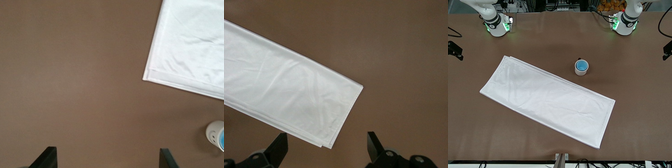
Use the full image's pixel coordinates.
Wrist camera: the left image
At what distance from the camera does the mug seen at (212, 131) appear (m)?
0.560 m
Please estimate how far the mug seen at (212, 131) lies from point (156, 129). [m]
0.187 m
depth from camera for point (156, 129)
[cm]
61.2 cm
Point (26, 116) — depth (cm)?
63.2 cm
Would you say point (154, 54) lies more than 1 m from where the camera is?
nope
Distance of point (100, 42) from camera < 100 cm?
yep
